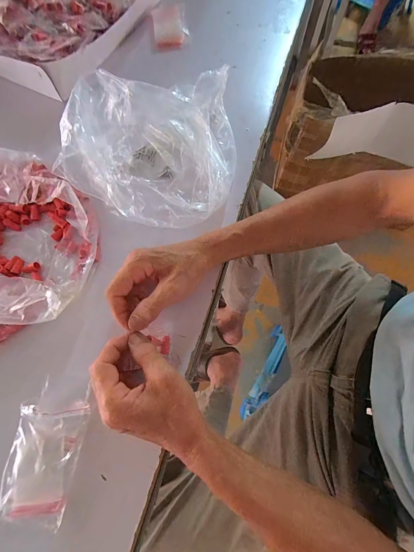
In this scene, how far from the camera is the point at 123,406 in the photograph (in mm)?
221

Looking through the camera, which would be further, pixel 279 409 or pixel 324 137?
pixel 324 137

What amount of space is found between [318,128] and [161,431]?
2.955ft

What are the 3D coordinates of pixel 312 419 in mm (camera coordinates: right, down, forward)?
(154, 209, 371)

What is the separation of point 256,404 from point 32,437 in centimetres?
71.8

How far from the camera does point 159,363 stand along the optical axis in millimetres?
244

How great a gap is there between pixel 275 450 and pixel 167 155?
0.486 meters

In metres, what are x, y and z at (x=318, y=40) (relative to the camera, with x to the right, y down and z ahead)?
(0.673, -1.418, 1.535)

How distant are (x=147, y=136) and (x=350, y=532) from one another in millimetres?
538

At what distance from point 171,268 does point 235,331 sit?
1.852 ft

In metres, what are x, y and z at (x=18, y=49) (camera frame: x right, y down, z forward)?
(-0.306, -0.369, 0.414)

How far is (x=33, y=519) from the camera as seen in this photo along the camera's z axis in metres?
0.260

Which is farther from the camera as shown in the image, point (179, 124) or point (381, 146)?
point (381, 146)

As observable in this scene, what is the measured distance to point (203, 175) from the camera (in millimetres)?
372

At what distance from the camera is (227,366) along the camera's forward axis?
74.8 centimetres

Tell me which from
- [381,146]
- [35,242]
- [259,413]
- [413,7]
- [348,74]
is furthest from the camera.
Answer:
[413,7]

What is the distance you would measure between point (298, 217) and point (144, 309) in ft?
0.677

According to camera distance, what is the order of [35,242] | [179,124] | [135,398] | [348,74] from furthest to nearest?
[348,74] → [179,124] → [35,242] → [135,398]

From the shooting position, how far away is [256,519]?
222 mm

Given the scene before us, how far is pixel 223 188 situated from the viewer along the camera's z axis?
359 millimetres

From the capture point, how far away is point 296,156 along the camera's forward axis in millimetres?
913

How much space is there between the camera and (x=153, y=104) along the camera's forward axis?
0.389 metres

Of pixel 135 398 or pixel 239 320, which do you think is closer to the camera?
pixel 135 398
